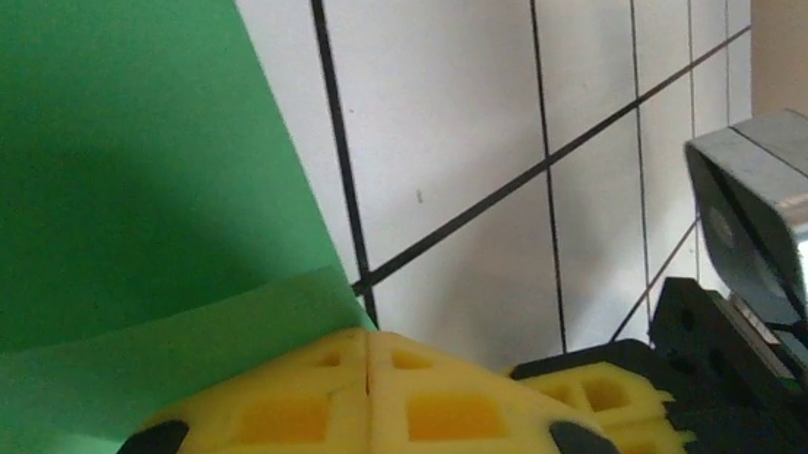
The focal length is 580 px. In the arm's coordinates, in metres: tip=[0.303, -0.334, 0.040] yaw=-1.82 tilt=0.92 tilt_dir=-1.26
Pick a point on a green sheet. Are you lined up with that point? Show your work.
Green sheet: at (110, 243)
Where the gripper would land if lowered straight down: (249, 322)
Gap right in the image ≈ -0.029 m
Gap up in the image ≈ 0.020 m
Image right, in the arm's axes = (cos(yaw), sin(yaw)) = (cos(-1.82), sin(-1.82)) = (-0.247, -0.969)
Image up, in the arm's axes = (-sin(yaw), cos(yaw)) = (0.969, -0.247)
Move = gap right × image right + gap up × image up = -0.029 × (-0.247, -0.969) + 0.020 × (0.969, -0.247) = (0.027, 0.023) m
Target = tip + move = (0.303, -0.334) + (0.027, 0.023) = (0.330, -0.311) m
Length of the move = √(0.027² + 0.023²) = 0.035 m
Lined up (within 0.02 m)? 0.035 ≥ 0.02, so no
